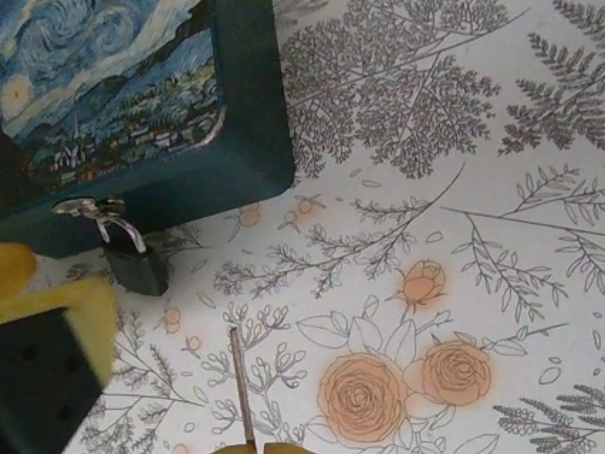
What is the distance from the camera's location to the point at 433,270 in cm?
24.2

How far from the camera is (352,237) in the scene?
0.851 feet

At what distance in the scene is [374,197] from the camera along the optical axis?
26.0 cm

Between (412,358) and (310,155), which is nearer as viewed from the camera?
(412,358)

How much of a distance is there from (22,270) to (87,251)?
2.74 inches

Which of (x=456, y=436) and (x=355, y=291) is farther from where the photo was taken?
(x=355, y=291)

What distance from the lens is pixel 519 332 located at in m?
0.224

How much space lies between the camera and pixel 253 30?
267mm

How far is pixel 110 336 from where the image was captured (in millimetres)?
198

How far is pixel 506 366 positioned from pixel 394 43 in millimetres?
157

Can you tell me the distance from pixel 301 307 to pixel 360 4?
0.154 m

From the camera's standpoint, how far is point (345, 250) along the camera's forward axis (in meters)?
0.259

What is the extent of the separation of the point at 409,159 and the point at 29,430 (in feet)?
0.622

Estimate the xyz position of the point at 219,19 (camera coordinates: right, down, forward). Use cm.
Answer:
(-3.4, -8.3, 22.6)

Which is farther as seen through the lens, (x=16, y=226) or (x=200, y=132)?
(x=16, y=226)

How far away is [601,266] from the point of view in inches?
8.64

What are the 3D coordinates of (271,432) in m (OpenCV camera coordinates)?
(-0.014, 0.095, 0.251)
